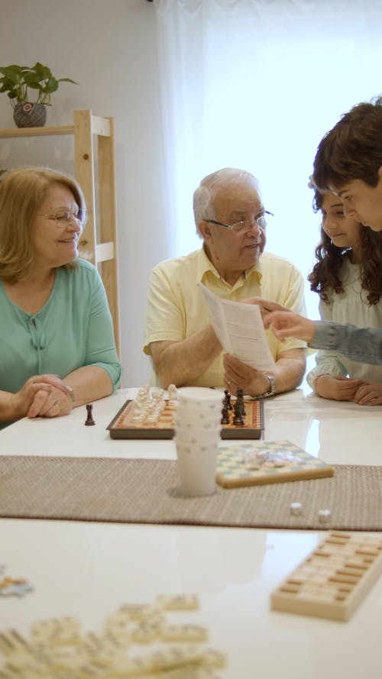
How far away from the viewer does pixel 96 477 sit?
5.29ft

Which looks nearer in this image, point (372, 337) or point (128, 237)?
point (372, 337)

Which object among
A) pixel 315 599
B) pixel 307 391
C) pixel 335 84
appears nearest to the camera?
pixel 315 599

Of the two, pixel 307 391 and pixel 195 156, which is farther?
pixel 195 156

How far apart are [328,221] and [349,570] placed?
1520 millimetres

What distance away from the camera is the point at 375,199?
6.84 ft

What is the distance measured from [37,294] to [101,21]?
2450 millimetres

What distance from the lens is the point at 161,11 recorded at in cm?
429

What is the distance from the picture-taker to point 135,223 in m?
4.57

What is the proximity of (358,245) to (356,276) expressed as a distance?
0.10 m

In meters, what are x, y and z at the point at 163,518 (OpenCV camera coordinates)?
(-0.05, 0.31, 1.38)

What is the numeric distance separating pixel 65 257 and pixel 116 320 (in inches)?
72.5

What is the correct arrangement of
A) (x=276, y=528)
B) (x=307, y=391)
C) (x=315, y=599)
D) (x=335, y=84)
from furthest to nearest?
(x=335, y=84)
(x=307, y=391)
(x=276, y=528)
(x=315, y=599)

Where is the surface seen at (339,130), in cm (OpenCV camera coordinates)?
(39, -55, 210)

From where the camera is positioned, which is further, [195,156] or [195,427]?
[195,156]

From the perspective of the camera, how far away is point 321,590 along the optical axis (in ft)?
3.51

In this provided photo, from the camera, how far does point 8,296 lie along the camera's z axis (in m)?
2.58

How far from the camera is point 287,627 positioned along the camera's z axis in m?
1.02

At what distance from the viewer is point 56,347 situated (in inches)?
101

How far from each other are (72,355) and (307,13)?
2.57 meters

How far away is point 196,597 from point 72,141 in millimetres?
3878

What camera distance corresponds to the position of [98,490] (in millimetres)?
1534

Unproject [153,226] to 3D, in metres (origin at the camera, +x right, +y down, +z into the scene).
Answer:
(-0.22, -0.65, 4.55)
